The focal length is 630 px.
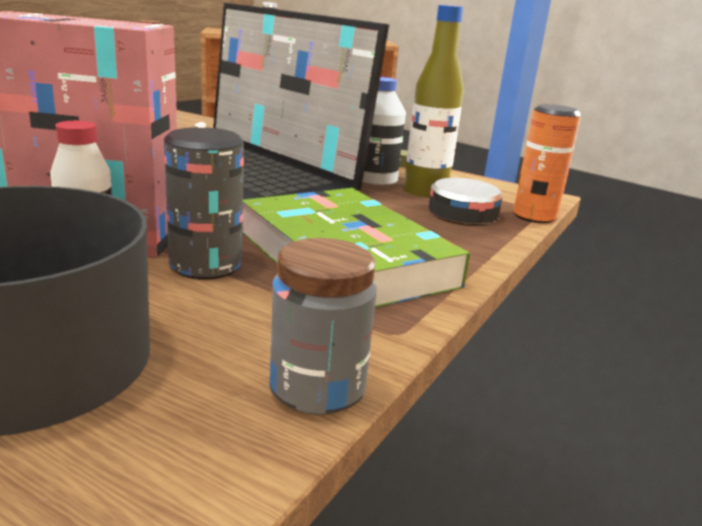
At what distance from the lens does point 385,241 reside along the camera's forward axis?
1.892 ft

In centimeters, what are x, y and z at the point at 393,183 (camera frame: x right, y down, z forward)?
(5.8, -10.9, 87.3)

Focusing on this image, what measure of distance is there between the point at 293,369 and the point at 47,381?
13.9 centimetres

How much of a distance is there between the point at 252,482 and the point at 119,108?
349 millimetres

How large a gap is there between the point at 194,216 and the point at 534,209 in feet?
1.385

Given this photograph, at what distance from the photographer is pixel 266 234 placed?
613mm

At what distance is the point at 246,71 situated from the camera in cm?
92.3

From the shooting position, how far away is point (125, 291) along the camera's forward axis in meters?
0.376

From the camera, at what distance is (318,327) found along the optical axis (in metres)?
0.361

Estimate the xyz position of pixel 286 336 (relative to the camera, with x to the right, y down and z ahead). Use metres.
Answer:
(-0.038, 0.044, 0.372)

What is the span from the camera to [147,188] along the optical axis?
55.9 cm

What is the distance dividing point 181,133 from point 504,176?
2.485 metres

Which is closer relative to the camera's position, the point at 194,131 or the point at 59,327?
the point at 59,327

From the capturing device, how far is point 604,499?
1.253 metres

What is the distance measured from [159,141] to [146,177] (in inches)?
1.40

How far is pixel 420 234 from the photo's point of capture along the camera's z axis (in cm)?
60.1

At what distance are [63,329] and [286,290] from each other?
125 millimetres

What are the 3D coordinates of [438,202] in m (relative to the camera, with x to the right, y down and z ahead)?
(0.103, -0.071, 0.744)

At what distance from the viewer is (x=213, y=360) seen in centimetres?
44.0
